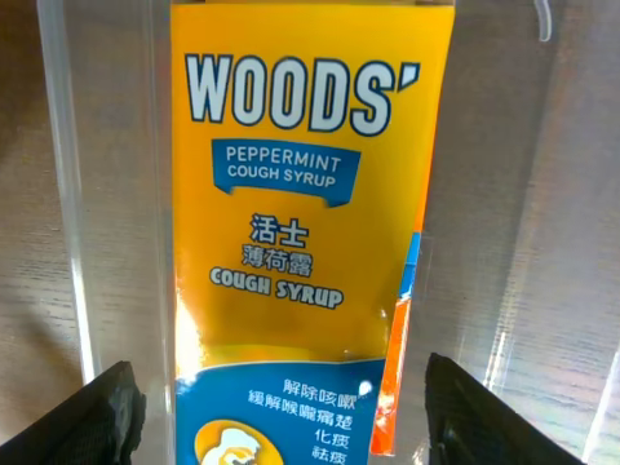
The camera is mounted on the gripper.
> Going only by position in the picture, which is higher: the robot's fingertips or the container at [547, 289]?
the container at [547, 289]
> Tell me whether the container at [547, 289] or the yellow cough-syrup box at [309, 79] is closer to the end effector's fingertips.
the yellow cough-syrup box
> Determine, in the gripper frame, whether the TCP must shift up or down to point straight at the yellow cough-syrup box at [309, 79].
up
